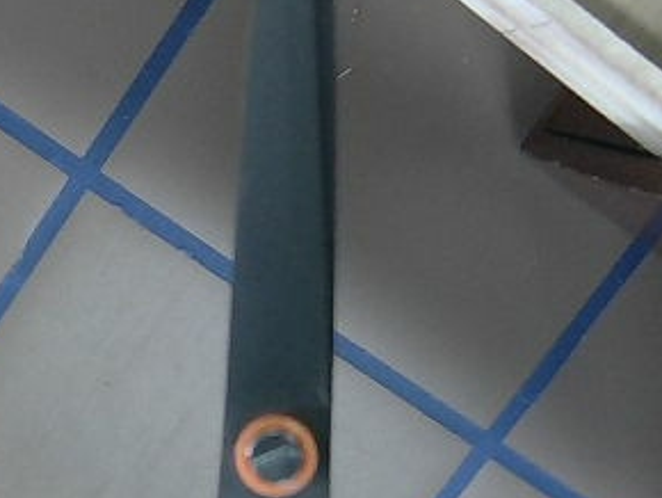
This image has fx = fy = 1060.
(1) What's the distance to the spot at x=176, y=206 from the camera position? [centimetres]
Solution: 48.3
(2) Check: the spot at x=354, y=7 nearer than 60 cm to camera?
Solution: yes
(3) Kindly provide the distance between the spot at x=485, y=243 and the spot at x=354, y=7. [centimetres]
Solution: 12.6
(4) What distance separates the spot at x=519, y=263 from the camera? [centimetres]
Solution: 51.7
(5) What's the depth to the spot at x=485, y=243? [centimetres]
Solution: 51.3
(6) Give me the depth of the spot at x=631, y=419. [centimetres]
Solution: 54.1
